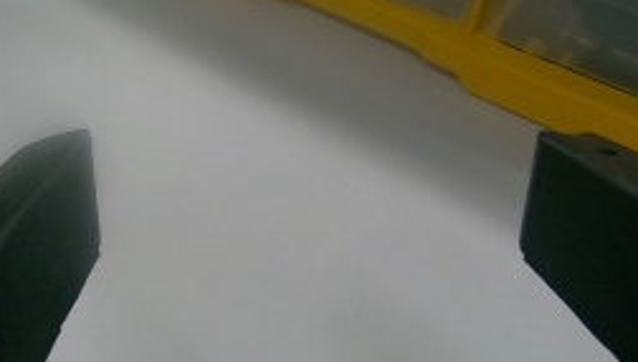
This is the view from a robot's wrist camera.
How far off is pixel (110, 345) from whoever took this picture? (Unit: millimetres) It's 190 millimetres away.
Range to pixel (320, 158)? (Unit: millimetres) Approximately 250 millimetres.
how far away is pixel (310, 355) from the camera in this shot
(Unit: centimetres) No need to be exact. Looks like 20 centimetres.
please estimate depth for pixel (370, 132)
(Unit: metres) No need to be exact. Pixel (370, 132) sits about 0.26 metres away.
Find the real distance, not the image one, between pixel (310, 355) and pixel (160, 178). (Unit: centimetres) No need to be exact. Looks like 10 centimetres.
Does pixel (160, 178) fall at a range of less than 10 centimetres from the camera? no
